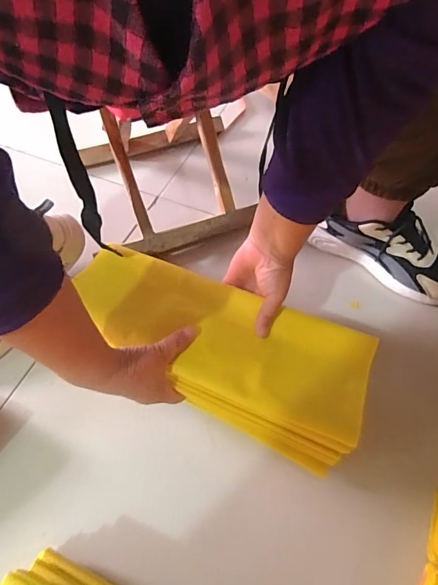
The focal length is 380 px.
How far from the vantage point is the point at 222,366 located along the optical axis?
41.5 centimetres

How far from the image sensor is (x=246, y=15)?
0.171 meters

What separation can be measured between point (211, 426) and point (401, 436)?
259 millimetres

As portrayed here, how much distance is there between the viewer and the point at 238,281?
1.604 ft

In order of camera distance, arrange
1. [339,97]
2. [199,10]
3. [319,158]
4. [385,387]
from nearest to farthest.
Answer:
1. [199,10]
2. [339,97]
3. [319,158]
4. [385,387]

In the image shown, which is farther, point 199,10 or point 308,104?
point 308,104

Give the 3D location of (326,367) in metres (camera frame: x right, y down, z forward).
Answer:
(0.121, 0.084, 0.423)

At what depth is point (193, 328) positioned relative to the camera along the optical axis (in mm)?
434

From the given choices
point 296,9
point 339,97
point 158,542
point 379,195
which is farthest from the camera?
point 379,195

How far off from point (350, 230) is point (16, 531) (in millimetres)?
552

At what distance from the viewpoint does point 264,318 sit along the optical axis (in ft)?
1.451

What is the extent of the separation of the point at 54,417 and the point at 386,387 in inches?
17.91

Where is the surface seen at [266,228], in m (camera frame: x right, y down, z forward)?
(0.052, -0.070, 0.413)

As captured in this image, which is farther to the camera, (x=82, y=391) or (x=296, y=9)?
(x=82, y=391)

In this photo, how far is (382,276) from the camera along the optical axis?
1.878 feet

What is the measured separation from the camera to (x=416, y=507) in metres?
0.465

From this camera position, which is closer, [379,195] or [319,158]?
[319,158]

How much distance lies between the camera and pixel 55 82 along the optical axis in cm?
19.8

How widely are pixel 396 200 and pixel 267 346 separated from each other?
25.4cm

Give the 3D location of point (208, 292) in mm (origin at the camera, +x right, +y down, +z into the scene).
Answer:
(-13, 0, 475)

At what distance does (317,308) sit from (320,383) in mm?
174

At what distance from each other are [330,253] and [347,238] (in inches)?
1.91

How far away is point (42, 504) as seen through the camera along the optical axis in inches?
17.11
